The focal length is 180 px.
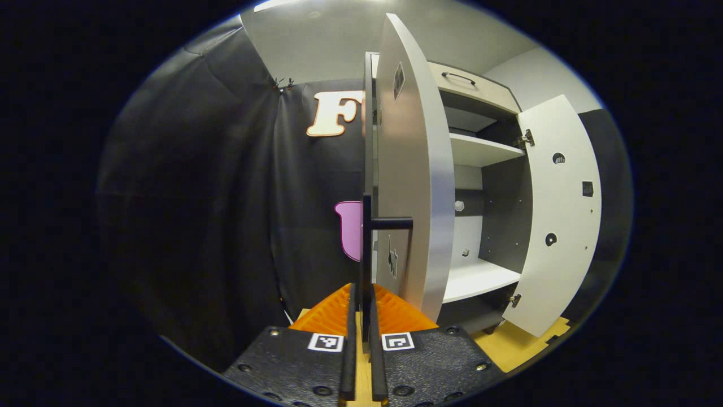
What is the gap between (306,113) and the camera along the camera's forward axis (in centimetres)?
72.1

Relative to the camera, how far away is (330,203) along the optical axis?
29.19 inches

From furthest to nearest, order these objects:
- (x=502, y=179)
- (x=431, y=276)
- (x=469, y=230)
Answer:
(x=469, y=230)
(x=502, y=179)
(x=431, y=276)

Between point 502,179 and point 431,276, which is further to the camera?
point 502,179

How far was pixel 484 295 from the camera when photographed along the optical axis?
52.8cm

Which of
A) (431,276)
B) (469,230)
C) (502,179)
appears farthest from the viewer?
(469,230)

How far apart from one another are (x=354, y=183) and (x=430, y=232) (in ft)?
2.130

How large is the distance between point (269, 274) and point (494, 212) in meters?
0.974

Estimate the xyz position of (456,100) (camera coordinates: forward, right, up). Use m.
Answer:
(0.378, 0.273, 0.341)

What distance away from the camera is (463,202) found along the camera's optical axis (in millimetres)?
629

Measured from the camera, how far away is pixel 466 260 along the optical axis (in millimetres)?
638

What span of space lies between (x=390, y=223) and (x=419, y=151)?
0.209 feet

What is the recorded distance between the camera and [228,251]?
1.412 feet

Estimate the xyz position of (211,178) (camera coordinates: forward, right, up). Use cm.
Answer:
(36.0, -40.4, 8.4)

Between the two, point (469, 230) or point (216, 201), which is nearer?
point (216, 201)

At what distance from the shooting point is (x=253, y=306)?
1.627 feet

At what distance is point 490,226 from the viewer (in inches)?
23.05

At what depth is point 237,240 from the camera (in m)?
0.486

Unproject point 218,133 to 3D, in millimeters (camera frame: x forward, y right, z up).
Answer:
(350, -402, 233)

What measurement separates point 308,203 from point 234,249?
1.218 feet

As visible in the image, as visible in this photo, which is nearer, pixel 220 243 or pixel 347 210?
pixel 220 243

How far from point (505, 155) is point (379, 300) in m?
0.608

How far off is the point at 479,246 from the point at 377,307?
2.474ft
